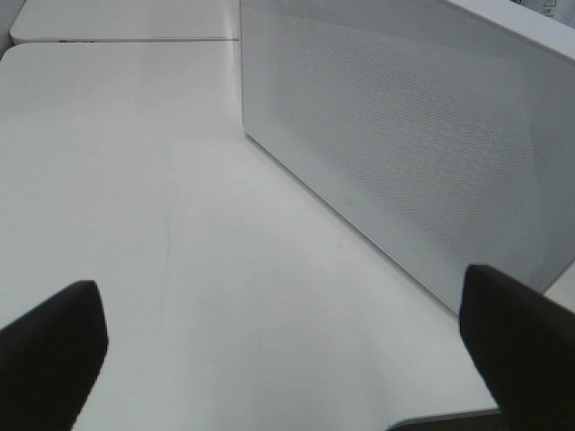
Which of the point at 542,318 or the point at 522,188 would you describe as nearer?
the point at 542,318

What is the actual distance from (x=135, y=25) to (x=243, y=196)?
1.384 feet

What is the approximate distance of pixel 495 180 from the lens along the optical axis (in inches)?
11.59

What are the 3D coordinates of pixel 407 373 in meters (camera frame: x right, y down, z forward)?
(0.097, 0.143, 0.358)

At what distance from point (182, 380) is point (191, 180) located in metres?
0.220

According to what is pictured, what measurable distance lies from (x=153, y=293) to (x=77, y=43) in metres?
0.471

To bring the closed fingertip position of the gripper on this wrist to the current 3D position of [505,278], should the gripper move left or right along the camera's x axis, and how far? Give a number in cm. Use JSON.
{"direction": "right", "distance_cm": 5.4}

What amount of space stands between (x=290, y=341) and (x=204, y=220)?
0.156 m

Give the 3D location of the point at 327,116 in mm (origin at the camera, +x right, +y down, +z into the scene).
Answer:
(38, -73, 404)

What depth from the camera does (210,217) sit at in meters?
0.460

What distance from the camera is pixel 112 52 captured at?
670mm

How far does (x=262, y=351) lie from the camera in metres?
0.366

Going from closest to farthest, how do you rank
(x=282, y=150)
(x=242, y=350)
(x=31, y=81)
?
(x=242, y=350) → (x=282, y=150) → (x=31, y=81)

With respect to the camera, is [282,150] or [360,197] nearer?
[360,197]

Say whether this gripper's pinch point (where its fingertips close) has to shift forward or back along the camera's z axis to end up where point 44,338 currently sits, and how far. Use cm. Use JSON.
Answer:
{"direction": "back", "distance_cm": 2.8}

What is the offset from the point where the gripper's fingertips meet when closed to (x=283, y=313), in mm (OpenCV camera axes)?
(-2, 72, 269)

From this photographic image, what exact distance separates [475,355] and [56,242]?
0.418 meters

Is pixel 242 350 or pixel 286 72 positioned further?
pixel 286 72

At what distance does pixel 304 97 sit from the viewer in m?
0.419

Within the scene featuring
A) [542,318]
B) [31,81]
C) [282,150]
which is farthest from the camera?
[31,81]

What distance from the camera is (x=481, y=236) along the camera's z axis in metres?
0.327

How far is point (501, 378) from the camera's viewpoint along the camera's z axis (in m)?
0.104

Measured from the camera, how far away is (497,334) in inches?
4.12

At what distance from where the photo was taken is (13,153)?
51.6cm

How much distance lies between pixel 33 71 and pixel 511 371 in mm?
701

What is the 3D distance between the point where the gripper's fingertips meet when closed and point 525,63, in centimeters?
20.8

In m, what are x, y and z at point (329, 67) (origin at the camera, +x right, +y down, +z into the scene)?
(0.036, -0.107, 0.372)
